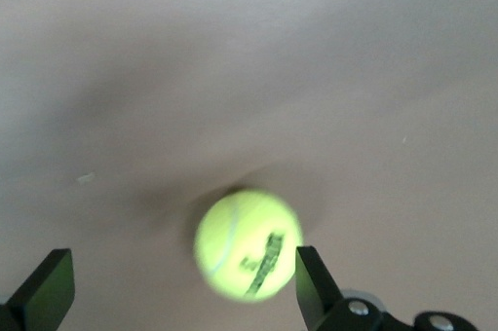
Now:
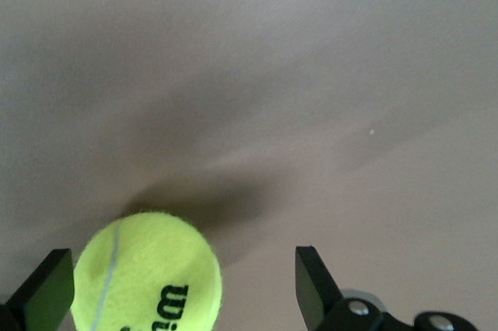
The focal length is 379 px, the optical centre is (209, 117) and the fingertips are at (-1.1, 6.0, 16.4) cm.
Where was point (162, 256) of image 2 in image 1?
[264, 216]
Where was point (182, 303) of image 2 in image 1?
[280, 245]
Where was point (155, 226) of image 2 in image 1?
[256, 199]
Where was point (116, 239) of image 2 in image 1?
[231, 206]
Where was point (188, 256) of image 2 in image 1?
[280, 217]
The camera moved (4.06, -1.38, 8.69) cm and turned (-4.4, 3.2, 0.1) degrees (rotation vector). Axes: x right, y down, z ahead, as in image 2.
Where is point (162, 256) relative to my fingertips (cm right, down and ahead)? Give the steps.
Match in image 1: (264, 216)
Lens distortion: small
Corrected for the turn = (264, 216) rotated by (4.4, -3.2, -0.1) degrees = (242, 185)
Shift in x = 242 - 162 = 80 px
Pixels from centre = 242 - 209 = 33 px
Depth = (focal length * move right - pixels from centre * move ahead) / shift = (379 * 4.06 - 33 * 8.69) / 80 = (1538.74 - 286.77) / 80 = 1251.97 / 80 = 15.6 cm
Right of the camera = (x - centre x) * depth / focal length = (162 - 209) * 15.6 / 379 = -1.9 cm
Down from the camera = (y - centre y) * depth / focal length = (256 - 117) * 15.6 / 379 = 5.7 cm
From the fingertips = (right, down, depth) - fingertips = (-1.9, 5.7, 15.6) - (-1.1, 6.0, 16.4) = (-0.8, -0.3, -0.8) cm
Would closing now pinch that exact spot? yes
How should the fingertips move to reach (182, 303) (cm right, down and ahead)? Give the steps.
Match in image 1: (280, 245)
Lens distortion: small
Corrected for the turn = (280, 245) rotated by (4.4, -3.2, -0.1) degrees = (257, 212)
Shift in y = 212 - 303 = -91 px
Pixels from centre = 212 - 117 = 95 px
Depth = (focal length * move down - pixels from centre * move ahead) / shift = (379 * (-1.38) - 95 * 8.69) / (-91) = (-523.02 - 825.55) / (-91) = -1348.57 / (-91) = 14.8 cm
Right of the camera = (x - centre x) * depth / focal length = (182 - 209) * 14.8 / 379 = -1.1 cm
Down from the camera = (y - centre y) * depth / focal length = (303 - 117) * 14.8 / 379 = 7.3 cm
From the fingertips = (right, down, depth) - fingertips = (-1.1, 7.3, 14.8) - (-1.1, 6.0, 16.4) = (0.0, 1.3, -1.6) cm
Would closing now pinch that exact spot? maybe
